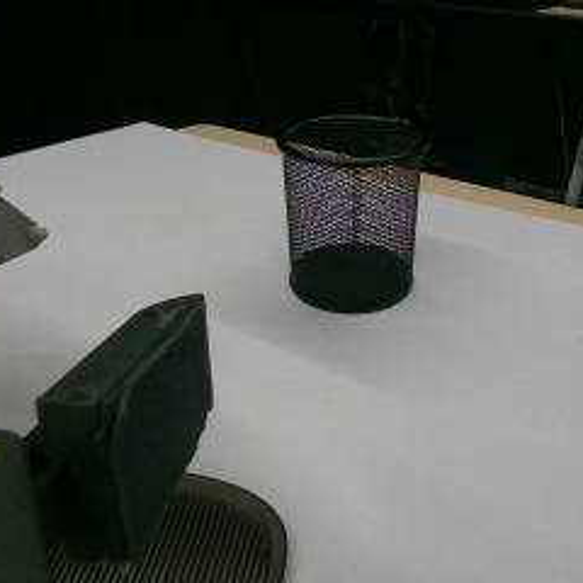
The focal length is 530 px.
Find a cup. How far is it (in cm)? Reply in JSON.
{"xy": [334, 214], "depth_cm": 29.3}
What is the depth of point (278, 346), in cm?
29.8
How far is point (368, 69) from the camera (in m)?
1.63
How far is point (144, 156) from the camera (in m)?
0.55
